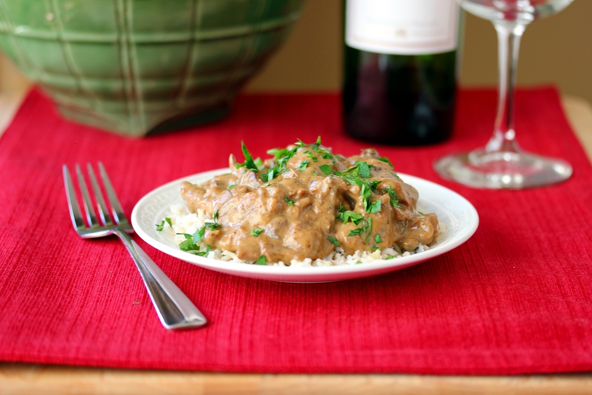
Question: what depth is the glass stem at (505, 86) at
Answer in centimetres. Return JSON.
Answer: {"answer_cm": 68}

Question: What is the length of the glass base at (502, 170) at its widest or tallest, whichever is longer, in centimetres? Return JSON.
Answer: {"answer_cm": 9}

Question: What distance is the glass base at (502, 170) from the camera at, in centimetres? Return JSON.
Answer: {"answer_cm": 65}

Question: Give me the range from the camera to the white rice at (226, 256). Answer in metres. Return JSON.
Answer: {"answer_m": 0.46}

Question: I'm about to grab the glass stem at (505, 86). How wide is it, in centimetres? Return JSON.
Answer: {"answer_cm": 1}

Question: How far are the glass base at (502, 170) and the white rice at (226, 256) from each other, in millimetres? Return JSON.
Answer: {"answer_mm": 255}

